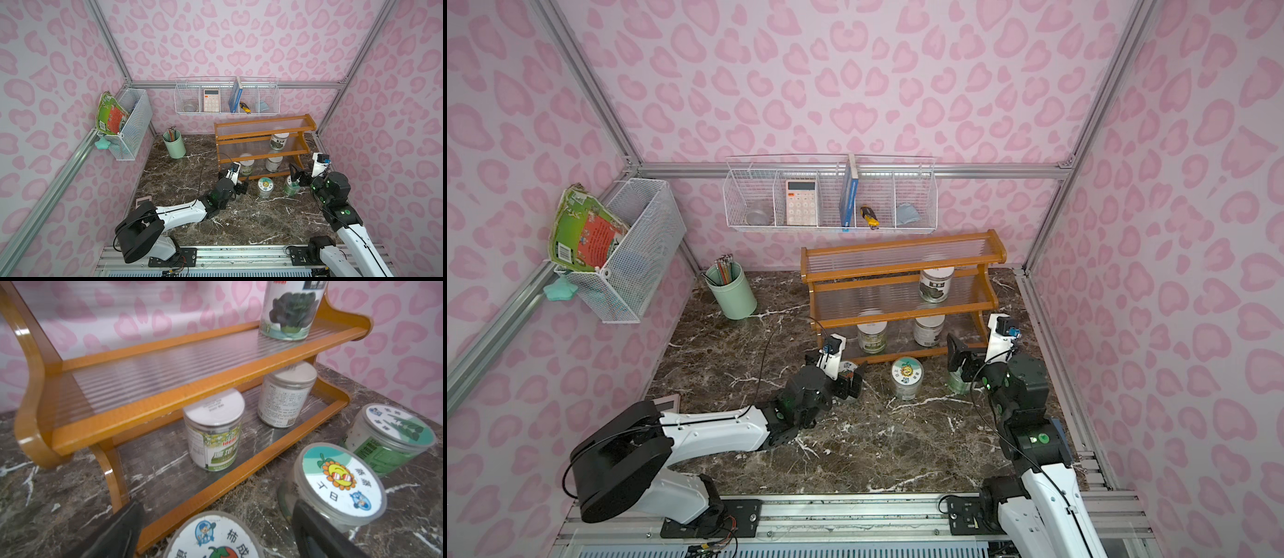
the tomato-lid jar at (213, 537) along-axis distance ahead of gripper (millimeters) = 11
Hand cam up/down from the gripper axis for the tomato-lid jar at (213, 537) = down
